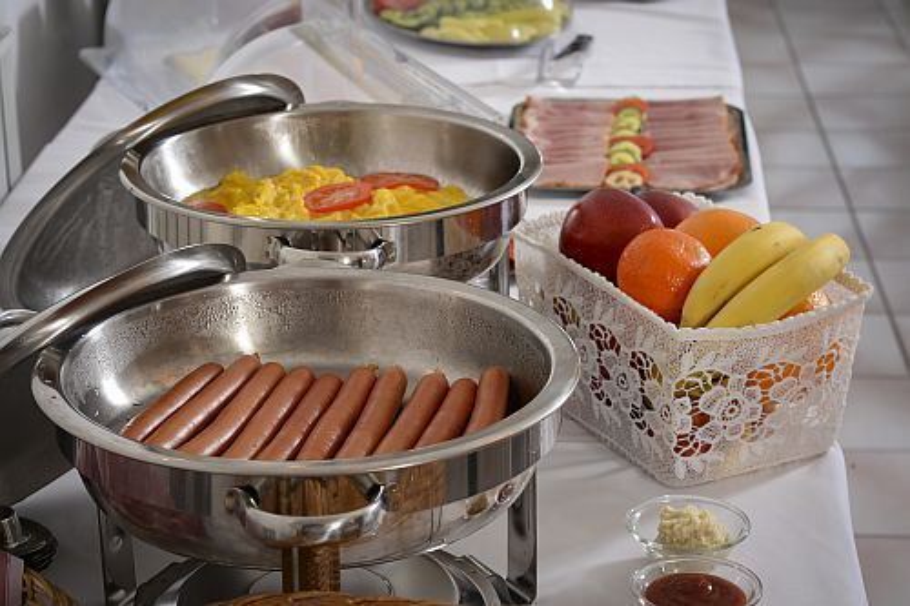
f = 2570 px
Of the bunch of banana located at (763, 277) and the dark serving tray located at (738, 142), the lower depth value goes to the bunch of banana.
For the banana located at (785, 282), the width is 3 cm.
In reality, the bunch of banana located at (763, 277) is 7 cm wide.
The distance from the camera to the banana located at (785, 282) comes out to 199 cm.
